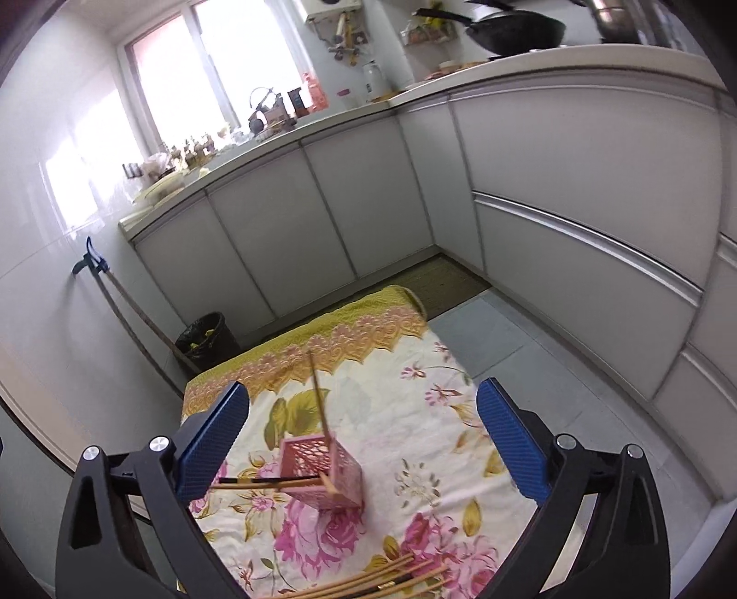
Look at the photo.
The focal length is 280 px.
Tell me which of the surface at (570, 206) and the surface at (387, 115) sits nearer to the lens. Tell me briefly. -> The surface at (570, 206) is in front.
Tell me which of the surface at (523, 508) and the surface at (335, 179) sits nearer to the lens. Tell me briefly. -> The surface at (523, 508) is in front.
Tell me which of the surface at (519, 151) and the surface at (448, 68) sits nearer to the lens. Tell me briefly. -> The surface at (519, 151) is in front.
Find the depth of the surface at (606, 320). Tell me briefly. -> Estimated at 477 millimetres.
What's the length of the vector from the surface at (570, 206) to the surface at (523, 508)? Tell me briefly. -> Somewhere around 570 millimetres.
Work out how far the surface at (387, 115) is from the surface at (519, 151). Tell me briefly. -> That's roughly 649 millimetres.
Calculate the distance from the surface at (335, 179) to the surface at (606, 320). Tell me briefly. -> I get 1023 millimetres.
